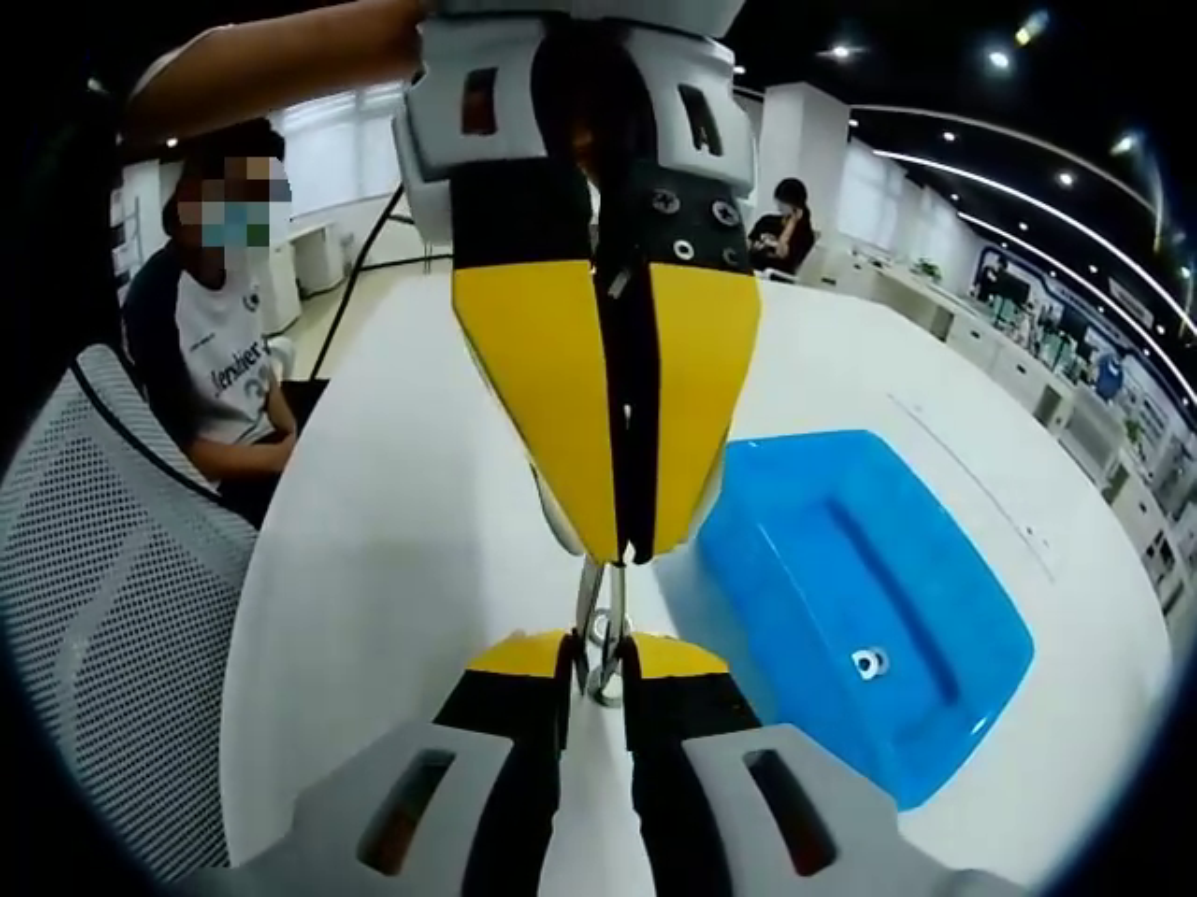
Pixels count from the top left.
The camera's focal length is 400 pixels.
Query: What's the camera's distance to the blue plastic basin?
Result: approx. 149 mm
